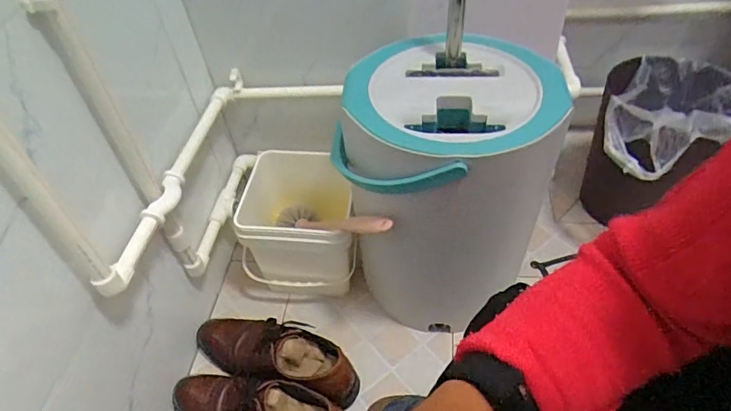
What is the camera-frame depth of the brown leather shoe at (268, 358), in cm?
78.8
